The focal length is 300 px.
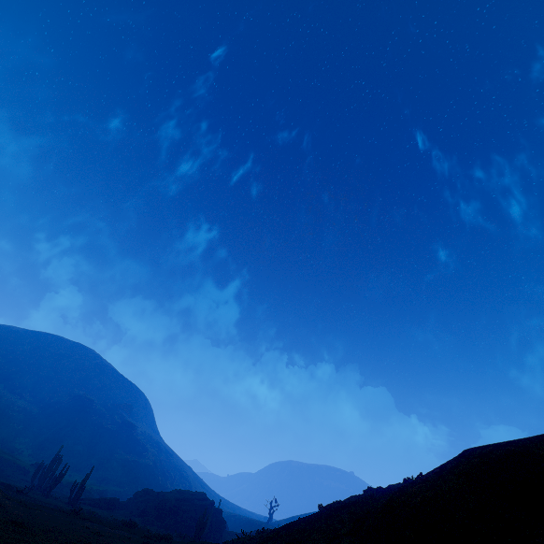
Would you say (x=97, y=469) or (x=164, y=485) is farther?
(x=164, y=485)

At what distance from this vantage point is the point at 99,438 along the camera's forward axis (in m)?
77.5

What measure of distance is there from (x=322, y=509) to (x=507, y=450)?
1026 cm

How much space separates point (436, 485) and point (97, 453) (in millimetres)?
92462

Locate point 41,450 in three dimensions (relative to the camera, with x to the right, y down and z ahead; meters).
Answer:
(-50.52, 39.63, 66.52)

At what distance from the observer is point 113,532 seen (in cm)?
1859

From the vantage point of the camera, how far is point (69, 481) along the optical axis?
54.7 meters

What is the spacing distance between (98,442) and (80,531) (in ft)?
251

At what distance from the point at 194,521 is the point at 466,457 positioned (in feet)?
168

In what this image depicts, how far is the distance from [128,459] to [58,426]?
768 inches

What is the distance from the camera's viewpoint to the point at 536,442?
3.54m

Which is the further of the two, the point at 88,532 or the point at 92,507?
the point at 92,507

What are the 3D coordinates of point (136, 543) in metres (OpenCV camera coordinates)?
(-7.07, 14.25, 15.53)

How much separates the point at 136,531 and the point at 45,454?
60526 millimetres

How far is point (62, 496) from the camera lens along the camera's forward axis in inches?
1593

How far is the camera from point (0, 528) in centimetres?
1042

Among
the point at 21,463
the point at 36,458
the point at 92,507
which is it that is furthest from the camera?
the point at 36,458

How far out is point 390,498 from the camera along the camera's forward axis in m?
3.42

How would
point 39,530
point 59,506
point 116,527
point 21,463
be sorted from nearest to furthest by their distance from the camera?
point 39,530, point 116,527, point 59,506, point 21,463

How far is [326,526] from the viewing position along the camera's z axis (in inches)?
318

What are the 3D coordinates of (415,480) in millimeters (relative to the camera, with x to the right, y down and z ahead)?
(1832, 2662, 3676)

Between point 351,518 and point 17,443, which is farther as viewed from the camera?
point 17,443

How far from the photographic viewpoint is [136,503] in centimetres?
4290
